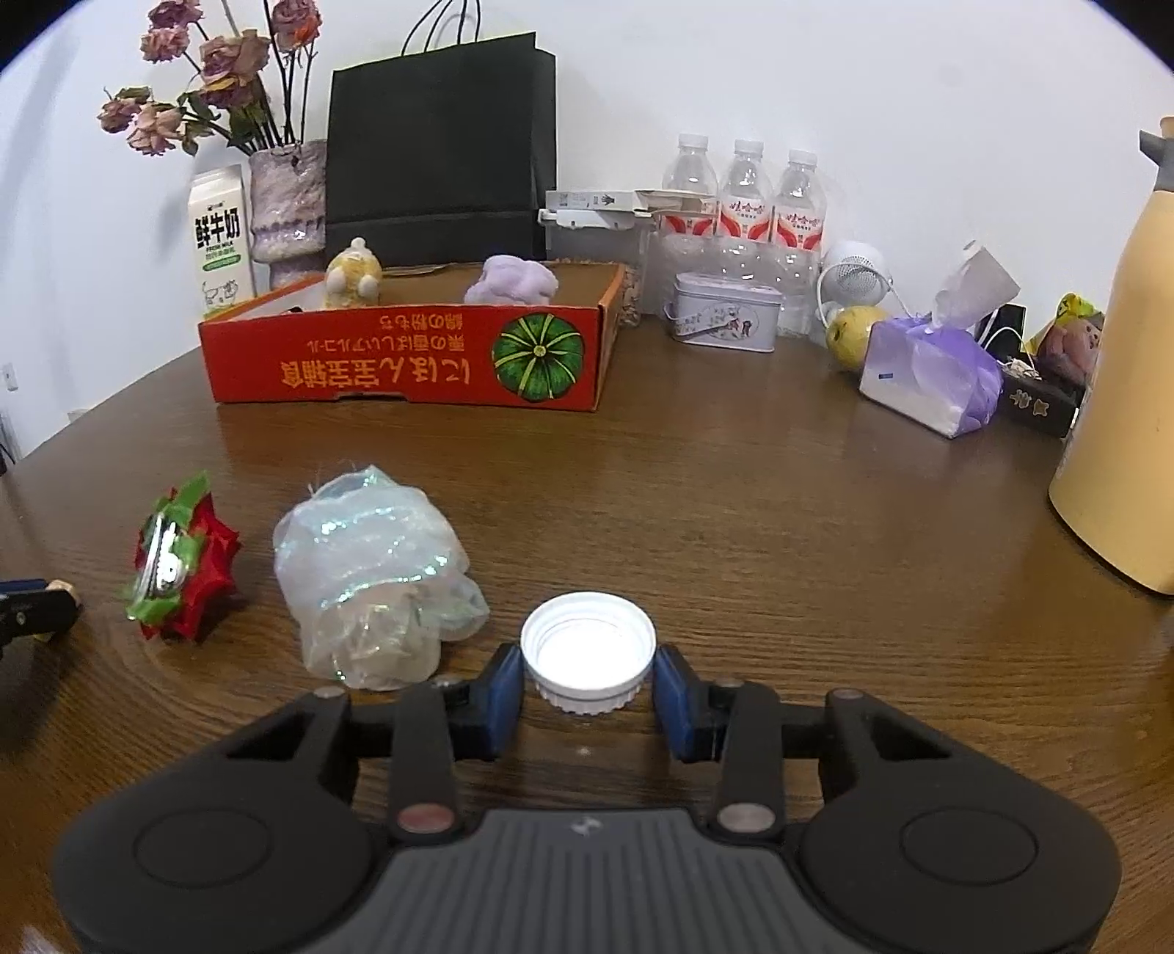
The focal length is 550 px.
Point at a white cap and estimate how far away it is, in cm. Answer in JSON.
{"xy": [588, 647], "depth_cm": 14.8}
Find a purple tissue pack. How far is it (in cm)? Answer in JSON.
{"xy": [935, 376], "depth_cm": 35.8}
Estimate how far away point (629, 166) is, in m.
0.531
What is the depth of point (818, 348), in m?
0.546
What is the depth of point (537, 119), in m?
0.427
